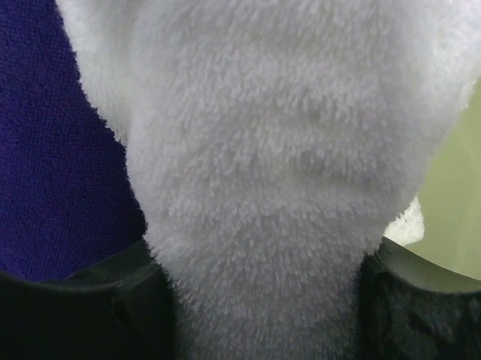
Input: Lateral shift needed to align the end effector with the dark purple towel located at (25, 146)? No need to be exact.
Output: 8 centimeters left
Input: Check whether the white towel located at (264, 154) sits less than 4.3 centimeters away from the jaw tips.
Output: no
